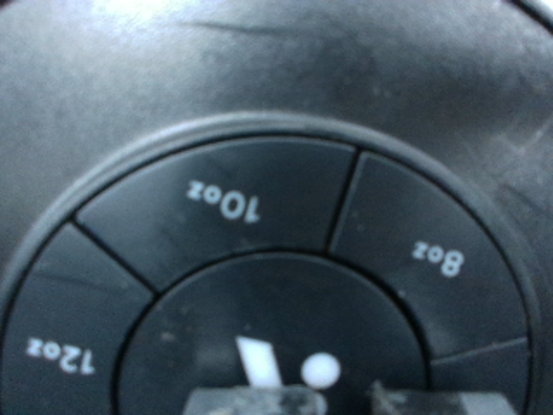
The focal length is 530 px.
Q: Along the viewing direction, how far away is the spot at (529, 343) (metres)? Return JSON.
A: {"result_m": 0.068}
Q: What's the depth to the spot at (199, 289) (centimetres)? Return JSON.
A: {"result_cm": 6.2}
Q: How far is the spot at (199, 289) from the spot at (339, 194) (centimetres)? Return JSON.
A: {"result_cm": 2.0}
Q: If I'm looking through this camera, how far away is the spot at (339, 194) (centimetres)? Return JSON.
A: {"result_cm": 6.0}
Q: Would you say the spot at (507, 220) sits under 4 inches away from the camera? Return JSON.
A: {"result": true}
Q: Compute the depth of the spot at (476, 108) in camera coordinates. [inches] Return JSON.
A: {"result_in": 2.4}
